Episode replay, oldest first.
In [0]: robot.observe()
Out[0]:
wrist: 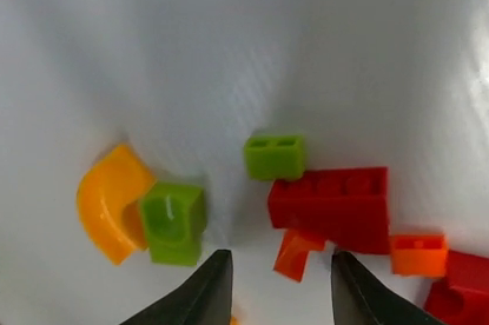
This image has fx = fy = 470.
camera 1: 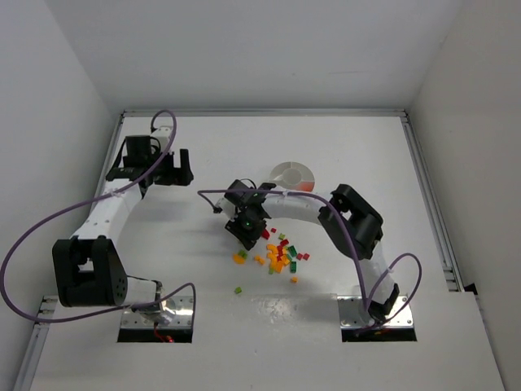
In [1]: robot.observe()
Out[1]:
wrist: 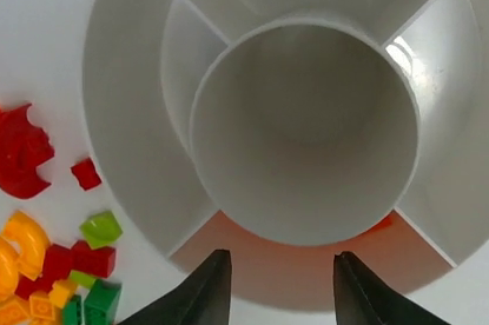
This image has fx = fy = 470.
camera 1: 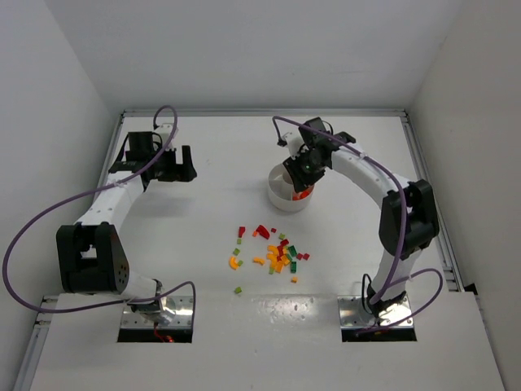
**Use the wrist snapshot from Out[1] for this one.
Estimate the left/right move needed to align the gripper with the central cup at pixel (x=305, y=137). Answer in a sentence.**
The arm's lateral step to align the jaws with the central cup at pixel (x=305, y=137) is 1.1 centimeters right.

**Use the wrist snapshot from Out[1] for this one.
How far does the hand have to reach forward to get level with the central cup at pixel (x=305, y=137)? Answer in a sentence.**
The axial distance from the jaws to the central cup at pixel (x=305, y=137) is 8.1 centimeters.

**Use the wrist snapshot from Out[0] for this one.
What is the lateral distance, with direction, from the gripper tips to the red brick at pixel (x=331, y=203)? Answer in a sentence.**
Centering the tool tip on the red brick at pixel (x=331, y=203) calls for a sideways translation of 1.4 centimeters right.

